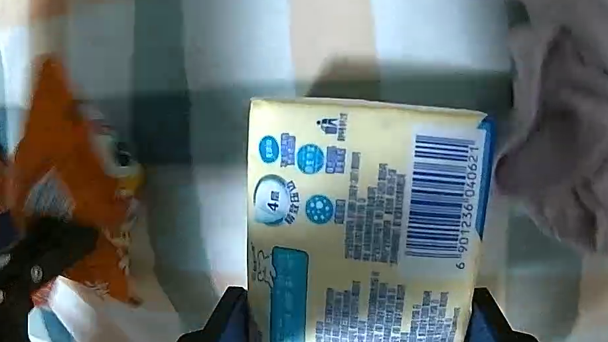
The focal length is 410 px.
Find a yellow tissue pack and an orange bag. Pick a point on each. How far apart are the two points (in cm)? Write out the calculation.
Yellow tissue pack: at (366, 250), depth ≈ 9.7 cm
Orange bag: at (74, 190), depth ≈ 12.0 cm
Gap across the image ≈ 10.3 cm
Depth gap = 12.0 − 9.7 = 2.3 cm
Distance = √(gap across the image² + depth gap²) = √(10.3² + 2.3²) = 10.6 cm
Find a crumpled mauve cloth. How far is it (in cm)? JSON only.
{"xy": [592, 111], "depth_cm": 10.1}
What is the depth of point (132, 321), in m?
0.177
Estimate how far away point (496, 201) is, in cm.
12.8
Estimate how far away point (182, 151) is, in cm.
14.5
